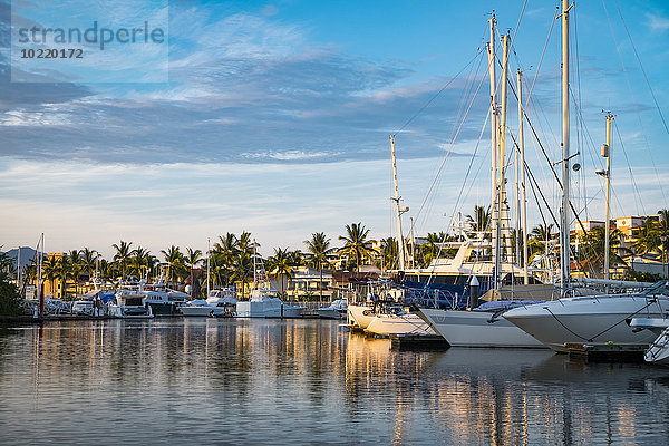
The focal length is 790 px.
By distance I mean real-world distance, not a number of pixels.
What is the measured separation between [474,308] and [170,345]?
1776 centimetres

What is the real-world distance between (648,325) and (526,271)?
54.7 feet

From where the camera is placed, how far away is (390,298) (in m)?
53.2

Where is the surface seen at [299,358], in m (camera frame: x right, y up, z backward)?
(-1.61, -6.21, -36.47)

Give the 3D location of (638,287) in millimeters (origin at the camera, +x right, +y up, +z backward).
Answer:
(14082, -2971, -36844)

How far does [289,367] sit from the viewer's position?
31406mm

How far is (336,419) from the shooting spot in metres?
17.9

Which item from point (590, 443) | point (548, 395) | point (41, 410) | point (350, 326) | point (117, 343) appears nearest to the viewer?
point (590, 443)

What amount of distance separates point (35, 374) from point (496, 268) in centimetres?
2301

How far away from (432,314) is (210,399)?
65.6 feet

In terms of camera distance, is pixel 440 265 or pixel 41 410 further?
pixel 440 265

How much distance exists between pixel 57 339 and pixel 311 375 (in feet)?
90.3

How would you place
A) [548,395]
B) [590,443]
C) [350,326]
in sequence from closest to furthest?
[590,443]
[548,395]
[350,326]

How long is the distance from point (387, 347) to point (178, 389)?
70.3 ft

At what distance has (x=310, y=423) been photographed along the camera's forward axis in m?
17.5

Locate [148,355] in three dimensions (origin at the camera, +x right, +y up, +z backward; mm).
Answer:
(-8735, -6217, -37406)

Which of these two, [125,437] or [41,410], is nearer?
[125,437]

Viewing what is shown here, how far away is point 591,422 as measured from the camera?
17.8 m

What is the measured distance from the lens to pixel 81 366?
3073 centimetres

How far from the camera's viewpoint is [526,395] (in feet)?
72.8

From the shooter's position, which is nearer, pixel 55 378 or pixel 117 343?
pixel 55 378

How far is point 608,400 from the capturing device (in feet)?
69.2

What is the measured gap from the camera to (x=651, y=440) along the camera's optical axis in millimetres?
15516
